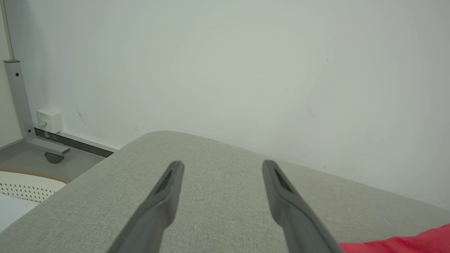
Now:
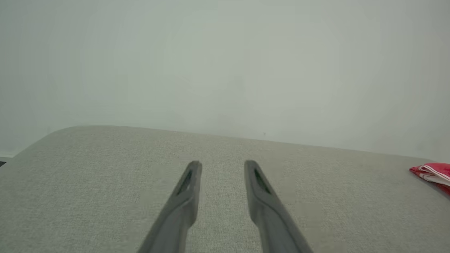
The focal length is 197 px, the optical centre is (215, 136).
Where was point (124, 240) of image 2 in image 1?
[219, 234]
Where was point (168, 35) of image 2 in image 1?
[252, 64]
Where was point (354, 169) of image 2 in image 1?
[431, 223]
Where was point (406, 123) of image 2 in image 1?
out of view
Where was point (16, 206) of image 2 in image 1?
[134, 186]
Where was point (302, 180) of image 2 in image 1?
[376, 222]
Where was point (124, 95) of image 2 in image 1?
[203, 109]
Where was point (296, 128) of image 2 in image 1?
[363, 168]
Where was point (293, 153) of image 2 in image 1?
[365, 193]
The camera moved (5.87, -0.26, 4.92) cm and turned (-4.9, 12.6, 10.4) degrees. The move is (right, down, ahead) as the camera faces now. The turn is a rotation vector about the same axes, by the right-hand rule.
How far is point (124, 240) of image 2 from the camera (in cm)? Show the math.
Match in image 1: (219, 234)
Lens distortion: small
Without the rotation = (219, 234) rotated by (4.9, -12.6, -10.4) degrees = (192, 216)
Shift in x = 192 − 124 = 68 px
Pixels from centre = 192 − 215 = -23 px
Depth = (focal length × move right − pixels from centre × move ahead) / shift = (197 × 5.87 − (-23) × 4.92) / 68 = (1156.39 − (-113.16)) / 68 = 1269.55 / 68 = 18.7 cm
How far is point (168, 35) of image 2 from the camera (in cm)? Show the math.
Match in image 1: (252, 64)
Lens distortion: small
Without the rotation = (252, 64) rotated by (4.9, -12.6, -10.4) degrees = (194, 43)
Shift in x = 194 − 168 = 26 px
Pixels from centre = 194 − 215 = -21 px
Depth = (focal length × move right − pixels from centre × move ahead) / shift = (197 × 5.87 − (-21) × 4.92) / 26 = (1156.39 − (-103.32)) / 26 = 1259.71 / 26 = 48.5 cm
